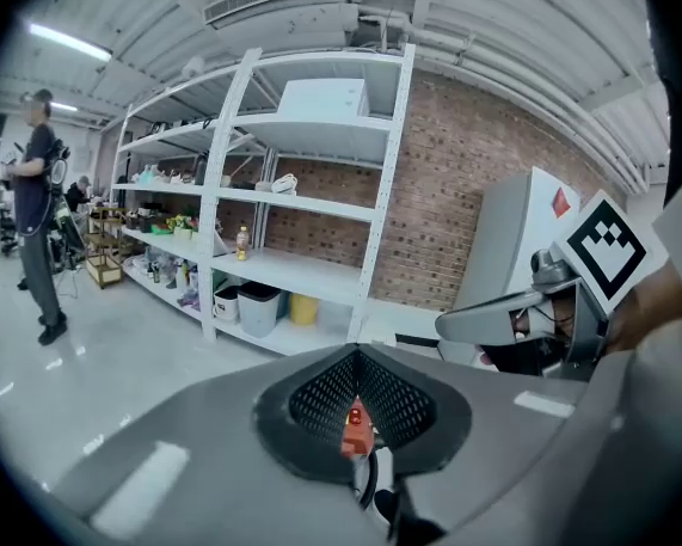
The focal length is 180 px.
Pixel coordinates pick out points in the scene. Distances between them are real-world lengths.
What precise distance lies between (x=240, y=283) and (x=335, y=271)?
1.00 metres

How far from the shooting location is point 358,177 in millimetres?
1318

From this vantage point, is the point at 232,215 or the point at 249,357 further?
the point at 232,215

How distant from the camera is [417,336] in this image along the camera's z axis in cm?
155.3

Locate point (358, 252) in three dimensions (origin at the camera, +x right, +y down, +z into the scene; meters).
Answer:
(0.147, -0.168, 1.479)

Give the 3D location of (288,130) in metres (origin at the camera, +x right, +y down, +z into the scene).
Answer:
(-0.311, -0.789, 0.826)

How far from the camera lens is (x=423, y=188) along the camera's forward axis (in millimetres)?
1261

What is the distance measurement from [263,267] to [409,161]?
1.33 m

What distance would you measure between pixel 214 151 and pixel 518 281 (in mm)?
1902

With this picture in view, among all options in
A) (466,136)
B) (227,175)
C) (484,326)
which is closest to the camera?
(484,326)

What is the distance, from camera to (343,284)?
1019mm

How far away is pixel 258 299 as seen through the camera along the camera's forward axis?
3.145ft

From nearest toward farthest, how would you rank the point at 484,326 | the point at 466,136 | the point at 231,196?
the point at 484,326, the point at 231,196, the point at 466,136

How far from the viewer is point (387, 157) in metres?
0.67

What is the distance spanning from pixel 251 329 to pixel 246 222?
1.01m

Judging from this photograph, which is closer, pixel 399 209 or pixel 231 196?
pixel 231 196

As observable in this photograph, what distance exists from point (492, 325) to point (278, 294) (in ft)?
3.61

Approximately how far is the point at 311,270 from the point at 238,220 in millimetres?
1002

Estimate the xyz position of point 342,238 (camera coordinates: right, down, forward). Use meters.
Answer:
(0.008, -0.287, 1.472)

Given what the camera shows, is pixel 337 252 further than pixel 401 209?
Yes

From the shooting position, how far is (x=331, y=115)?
2.182ft

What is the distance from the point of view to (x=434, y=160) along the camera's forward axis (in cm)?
118.4

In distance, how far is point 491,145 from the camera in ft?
3.40
